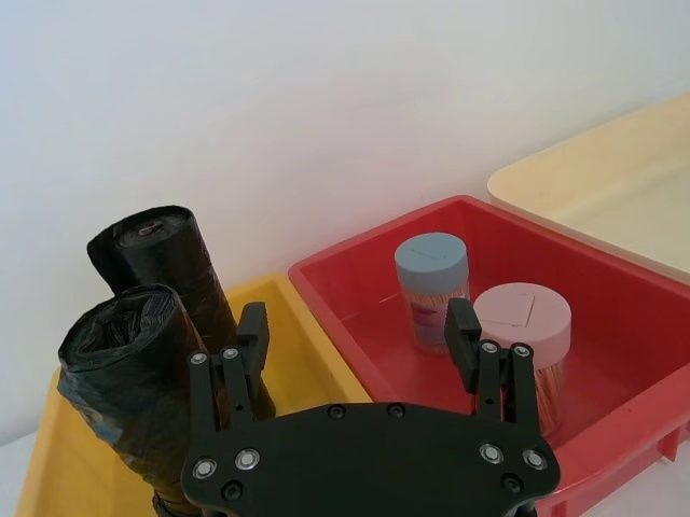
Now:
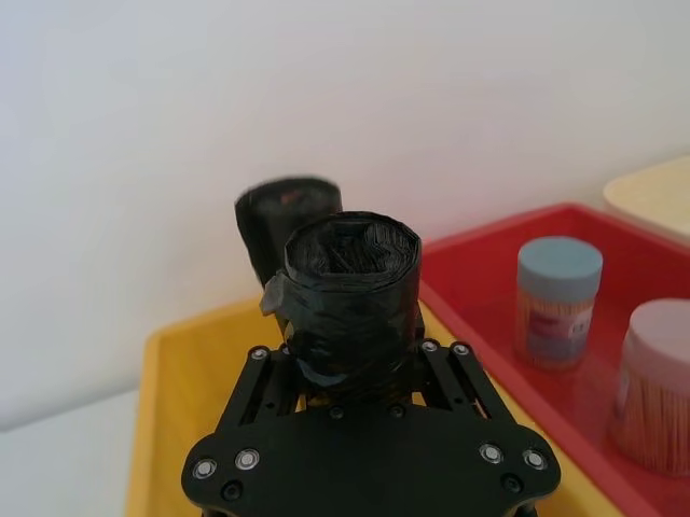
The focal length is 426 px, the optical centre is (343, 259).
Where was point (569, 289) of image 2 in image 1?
[435, 281]
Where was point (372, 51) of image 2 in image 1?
[242, 75]
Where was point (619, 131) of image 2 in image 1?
[506, 122]
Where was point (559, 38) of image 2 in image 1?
[428, 43]
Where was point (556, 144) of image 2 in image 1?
[446, 141]
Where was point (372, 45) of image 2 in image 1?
[241, 70]
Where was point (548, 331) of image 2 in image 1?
[429, 321]
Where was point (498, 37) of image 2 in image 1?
[368, 48]
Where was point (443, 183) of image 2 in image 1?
[339, 190]
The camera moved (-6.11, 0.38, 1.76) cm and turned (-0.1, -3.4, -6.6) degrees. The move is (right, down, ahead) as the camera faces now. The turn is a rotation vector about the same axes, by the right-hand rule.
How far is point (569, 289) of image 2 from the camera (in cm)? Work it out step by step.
Same point in image 1: (435, 281)
Lens distortion: small
Without the rotation = (435, 281) rotated by (0.1, 3.4, 6.6) degrees = (459, 293)
Parallax in x = 459 - 569 = -110 px
Pixels from centre = 459 - 343 = 116 px
Depth = (focal length * move right - pixels from centre * move ahead) / parallax = (426 * (-6.11) - 116 * 1.76) / (-110) = (-2602.86 - 204.16) / (-110) = -2807.02 / (-110) = 25.5 cm
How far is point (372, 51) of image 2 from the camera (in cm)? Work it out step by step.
Same point in image 1: (242, 75)
Lens distortion: small
Without the rotation = (242, 75) rotated by (0.1, 3.4, 6.6) degrees = (290, 67)
Parallax in x = 290 - 372 = -82 px
Pixels from centre = 290 - 343 = -53 px
Depth = (focal length * move right - pixels from centre * move ahead) / parallax = (426 * (-6.11) - (-53) * 1.76) / (-82) = (-2602.86 - (-93.28)) / (-82) = -2509.58 / (-82) = 30.6 cm
